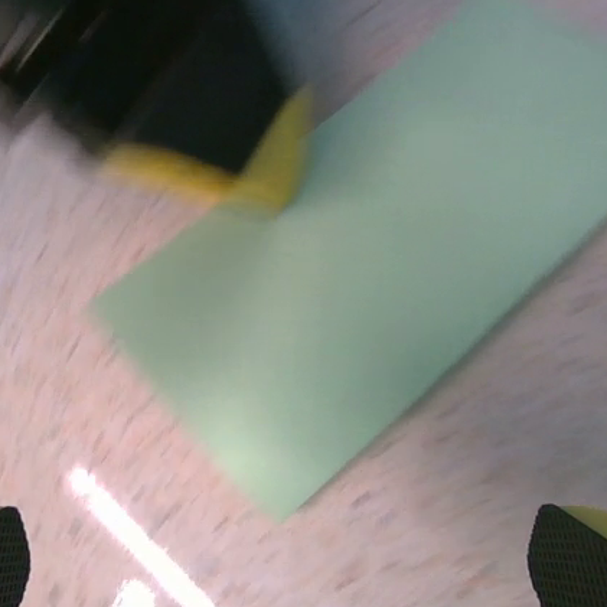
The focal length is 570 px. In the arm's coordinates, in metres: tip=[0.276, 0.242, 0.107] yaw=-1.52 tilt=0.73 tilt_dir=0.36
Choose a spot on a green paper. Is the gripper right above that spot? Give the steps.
Green paper: at (289, 335)
Where the gripper would land: (356, 495)
Error right in the picture ~ -0.022 m
Error up in the picture ~ 0.055 m
Picture right, in the arm's axes = (cos(yaw), sin(yaw)) = (cos(-1.52), sin(-1.52)) = (0.051, -0.999)
Picture up, in the arm's axes = (-sin(yaw), cos(yaw)) = (0.999, 0.051)
Move = error right * picture right + error up * picture up = -0.022 * (0.051, -0.999) + 0.055 * (0.999, 0.051) = (0.054, 0.025) m
Target = tip + move = (0.276, 0.242) + (0.054, 0.025) = (0.330, 0.267) m
Length of the move = sqrt(0.054**2 + 0.025**2) = 0.060 m
Lined up (within 0.02 m)? 0.060 >= 0.02, so no
